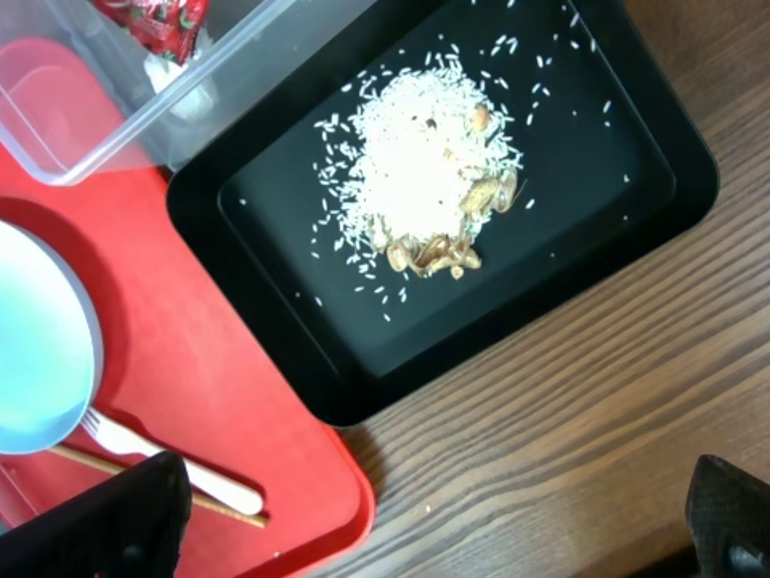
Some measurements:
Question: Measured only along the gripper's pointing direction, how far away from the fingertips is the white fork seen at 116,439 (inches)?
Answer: Estimated 9.3 in.

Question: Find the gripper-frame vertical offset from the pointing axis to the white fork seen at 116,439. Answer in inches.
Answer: For the arm to point straight at the white fork seen at 116,439, its up/down shift in the gripper's frame is 7.8 in down.

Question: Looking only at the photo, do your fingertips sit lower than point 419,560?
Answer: No.

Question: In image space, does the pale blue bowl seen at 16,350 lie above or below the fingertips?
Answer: The pale blue bowl seen at 16,350 appears above the fingertips in the picture.

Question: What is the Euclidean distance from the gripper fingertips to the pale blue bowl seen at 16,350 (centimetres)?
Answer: 43.2 cm, roughly.

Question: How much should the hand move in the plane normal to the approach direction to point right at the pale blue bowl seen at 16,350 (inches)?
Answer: Move the gripper 12.6 in to the left and 5.2 in down.

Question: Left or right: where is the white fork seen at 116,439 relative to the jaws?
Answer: The white fork seen at 116,439? left.

